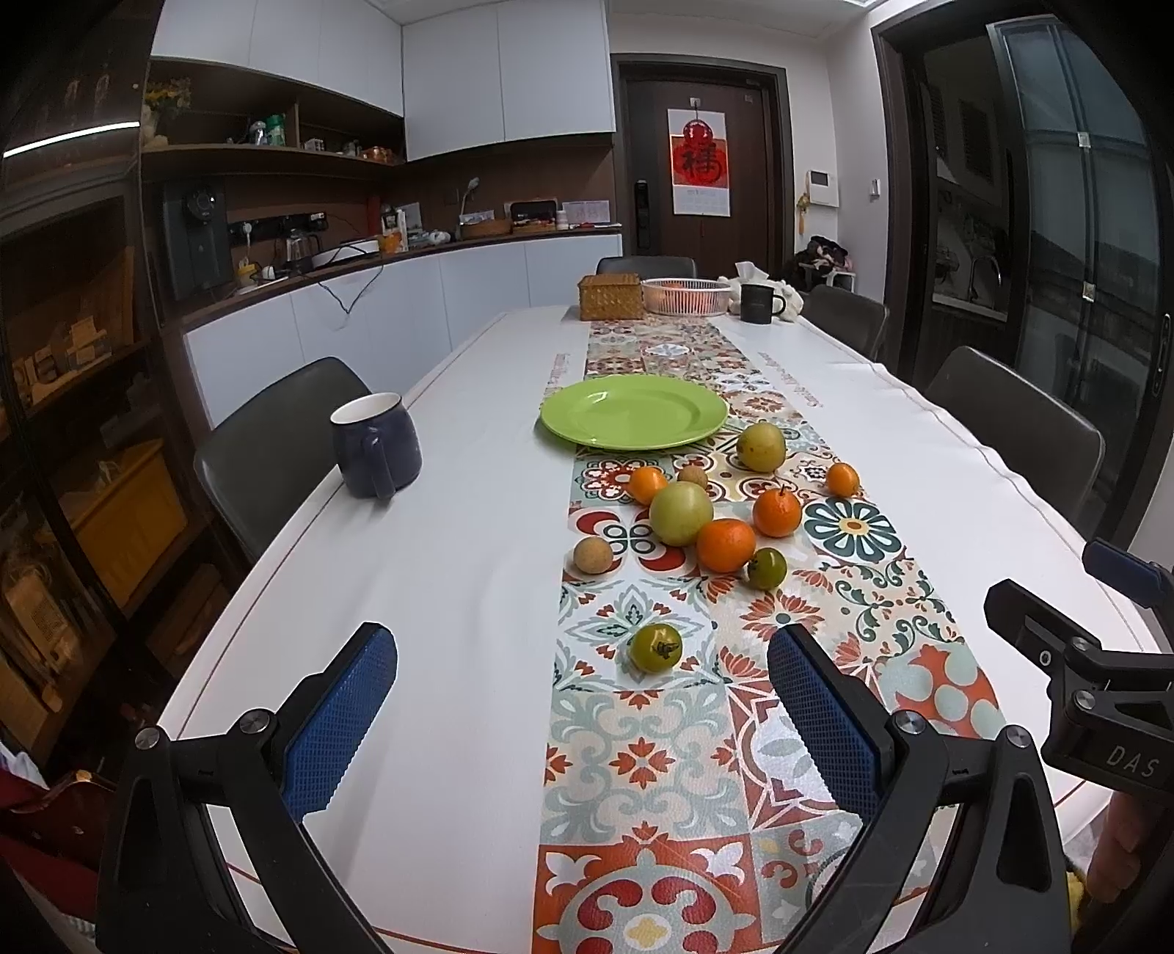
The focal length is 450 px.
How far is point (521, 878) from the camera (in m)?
0.15
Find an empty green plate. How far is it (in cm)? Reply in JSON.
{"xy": [635, 412], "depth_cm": 54.7}
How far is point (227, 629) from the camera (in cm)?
27.4
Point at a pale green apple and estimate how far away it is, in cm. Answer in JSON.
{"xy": [681, 513], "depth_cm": 31.8}
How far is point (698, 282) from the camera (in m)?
1.19
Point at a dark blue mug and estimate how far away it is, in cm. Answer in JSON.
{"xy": [375, 454], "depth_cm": 37.7}
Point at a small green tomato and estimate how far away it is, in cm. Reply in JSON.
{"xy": [655, 646], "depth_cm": 23.3}
